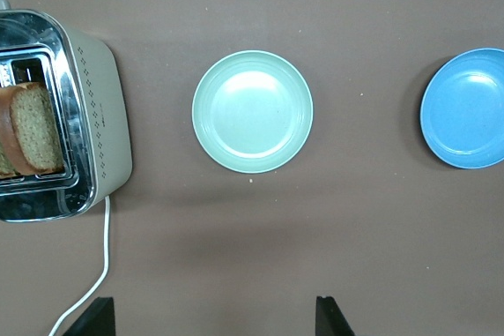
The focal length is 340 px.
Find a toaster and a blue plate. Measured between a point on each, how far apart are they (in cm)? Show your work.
Toaster: pixel (4, 47), depth ≈ 38.2 cm
Blue plate: pixel (469, 105), depth ≈ 57.7 cm
Gap in the image plane ≈ 65.8 cm
Depth gap = 57.7 − 38.2 = 19.5 cm
Total distance = √(gap in the image plane² + depth gap²) = √(65.8² + 19.5²) = 68.6 cm
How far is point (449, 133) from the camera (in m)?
0.585
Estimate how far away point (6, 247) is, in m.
0.622
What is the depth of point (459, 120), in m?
0.582
